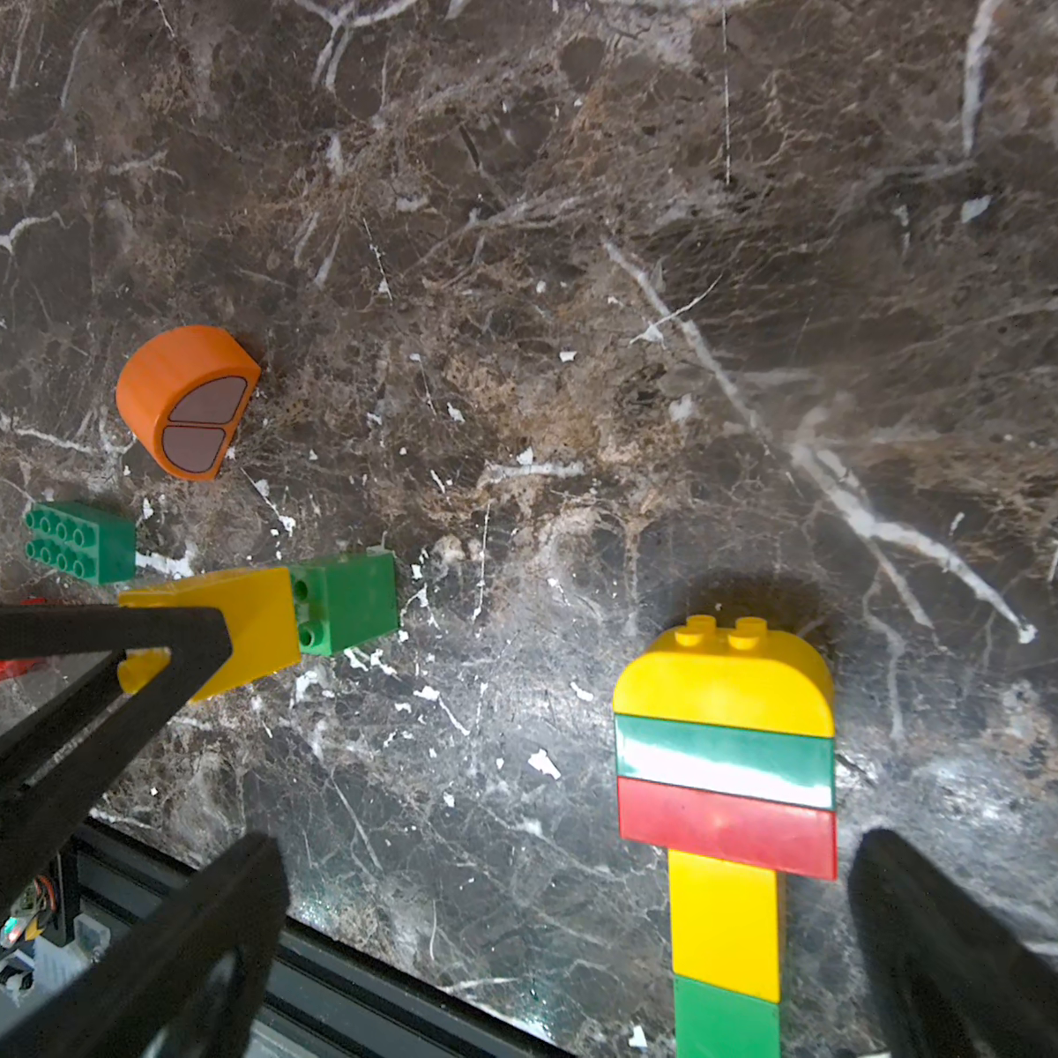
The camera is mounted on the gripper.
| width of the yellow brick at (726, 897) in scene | 3.2 centimeters |
